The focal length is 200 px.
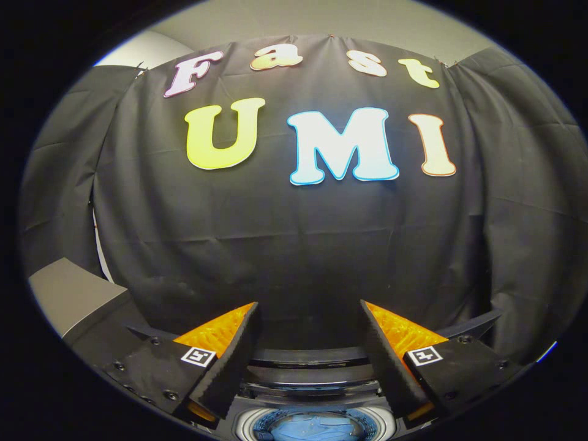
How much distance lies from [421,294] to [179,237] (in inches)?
38.74

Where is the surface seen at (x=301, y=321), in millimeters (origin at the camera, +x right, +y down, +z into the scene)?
(21, 446, 687)

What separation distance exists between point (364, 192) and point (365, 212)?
0.07 m

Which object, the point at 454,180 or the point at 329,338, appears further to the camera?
the point at 329,338

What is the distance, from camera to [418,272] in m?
0.64

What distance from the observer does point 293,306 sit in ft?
2.23

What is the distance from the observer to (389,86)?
582 mm

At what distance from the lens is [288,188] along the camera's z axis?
0.64m

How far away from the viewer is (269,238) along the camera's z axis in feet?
2.15

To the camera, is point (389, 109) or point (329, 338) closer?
point (389, 109)

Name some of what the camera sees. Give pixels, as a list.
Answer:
- raised lid (308,356)
- washing machine (313,392)

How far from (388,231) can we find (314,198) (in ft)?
0.92

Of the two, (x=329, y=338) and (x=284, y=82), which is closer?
(x=284, y=82)

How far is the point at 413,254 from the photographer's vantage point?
63.0 cm

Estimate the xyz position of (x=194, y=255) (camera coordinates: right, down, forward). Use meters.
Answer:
(-0.370, 0.141, 0.668)

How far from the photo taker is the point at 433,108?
573 mm

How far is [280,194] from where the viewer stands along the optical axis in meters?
0.64

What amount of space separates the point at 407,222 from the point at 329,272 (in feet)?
1.12
